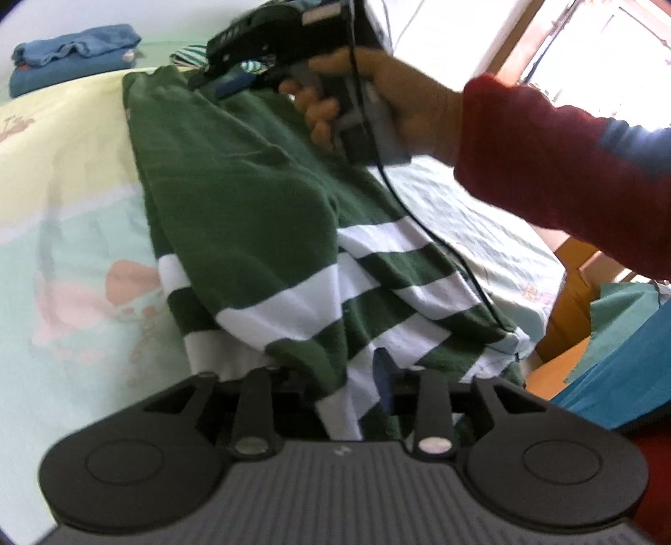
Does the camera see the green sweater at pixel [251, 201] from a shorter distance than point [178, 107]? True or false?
True.
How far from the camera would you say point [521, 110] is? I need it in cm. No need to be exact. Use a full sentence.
Point [521, 110] has a depth from the camera of 16 centimeters.
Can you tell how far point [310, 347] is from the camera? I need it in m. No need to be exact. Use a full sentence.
The z-distance from the camera to point [310, 347] is 0.16 meters.
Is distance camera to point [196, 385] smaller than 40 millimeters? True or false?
False.
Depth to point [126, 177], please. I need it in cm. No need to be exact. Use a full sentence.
Point [126, 177] lies at roughly 20 centimeters from the camera.
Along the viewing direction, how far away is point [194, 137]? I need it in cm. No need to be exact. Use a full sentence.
The camera sees point [194, 137] at a depth of 24 centimeters.
